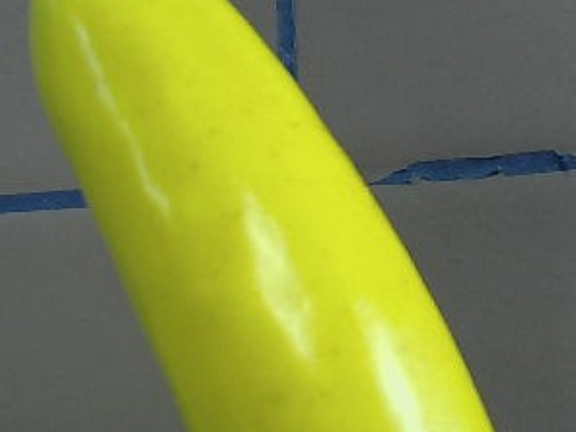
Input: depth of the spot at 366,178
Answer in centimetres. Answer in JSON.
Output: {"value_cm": 42.3}
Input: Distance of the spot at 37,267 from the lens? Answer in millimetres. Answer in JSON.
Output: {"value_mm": 473}
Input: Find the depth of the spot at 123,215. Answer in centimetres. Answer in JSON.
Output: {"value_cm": 13.3}
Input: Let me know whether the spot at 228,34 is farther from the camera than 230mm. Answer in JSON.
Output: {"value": false}
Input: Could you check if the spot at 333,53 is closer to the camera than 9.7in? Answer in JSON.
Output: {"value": false}
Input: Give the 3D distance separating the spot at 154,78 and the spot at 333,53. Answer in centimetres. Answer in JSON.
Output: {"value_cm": 31.3}
